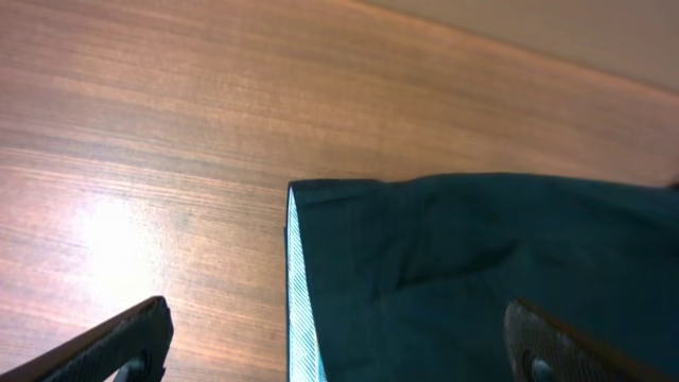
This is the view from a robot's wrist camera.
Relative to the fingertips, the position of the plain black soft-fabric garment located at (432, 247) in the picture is higher.
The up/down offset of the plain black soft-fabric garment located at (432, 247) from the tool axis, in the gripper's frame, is 100 millimeters down.
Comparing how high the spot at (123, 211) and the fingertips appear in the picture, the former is higher.
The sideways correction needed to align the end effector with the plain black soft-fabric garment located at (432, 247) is 79 millimeters right.
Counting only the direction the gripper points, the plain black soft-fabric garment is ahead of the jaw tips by 172 millimeters.
